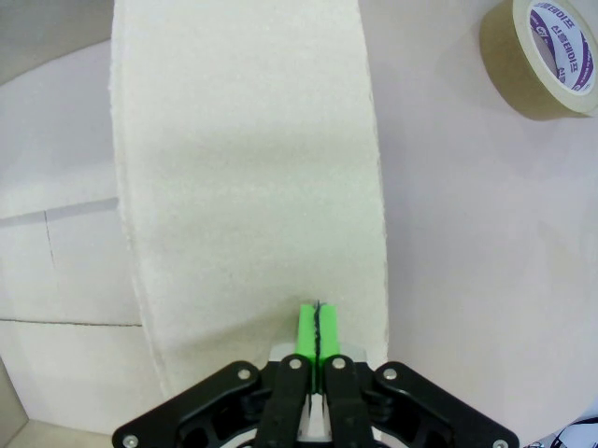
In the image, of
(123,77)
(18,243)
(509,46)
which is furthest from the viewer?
(18,243)

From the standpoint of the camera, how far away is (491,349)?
25.1 cm

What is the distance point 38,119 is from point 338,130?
24.3 cm

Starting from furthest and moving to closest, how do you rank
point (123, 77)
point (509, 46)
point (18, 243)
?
point (18, 243) > point (509, 46) > point (123, 77)

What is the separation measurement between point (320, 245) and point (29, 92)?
271 mm

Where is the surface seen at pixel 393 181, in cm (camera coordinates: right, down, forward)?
(6.5, -3.5, 22.4)

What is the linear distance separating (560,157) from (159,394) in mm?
403

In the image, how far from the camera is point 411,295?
9.36 inches

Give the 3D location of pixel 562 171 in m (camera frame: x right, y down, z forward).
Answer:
(0.235, -0.055, 0.230)

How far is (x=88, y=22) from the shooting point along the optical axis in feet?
0.611

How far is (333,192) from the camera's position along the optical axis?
12.6 centimetres

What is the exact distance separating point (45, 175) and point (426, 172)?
292mm

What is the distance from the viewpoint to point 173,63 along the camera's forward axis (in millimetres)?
113

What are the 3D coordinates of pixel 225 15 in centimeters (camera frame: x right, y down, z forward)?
(-2.9, -8.5, 10.9)

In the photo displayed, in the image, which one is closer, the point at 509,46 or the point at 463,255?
the point at 509,46

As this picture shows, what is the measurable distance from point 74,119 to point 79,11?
0.097 meters

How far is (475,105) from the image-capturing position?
8.59 inches

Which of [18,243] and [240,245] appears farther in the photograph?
[18,243]

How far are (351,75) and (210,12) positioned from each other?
0.062 meters

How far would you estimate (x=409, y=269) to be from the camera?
9.24 inches

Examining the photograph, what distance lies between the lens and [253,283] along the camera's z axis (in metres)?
0.129

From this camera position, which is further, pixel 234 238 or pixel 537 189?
pixel 537 189

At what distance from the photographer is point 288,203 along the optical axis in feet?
0.410
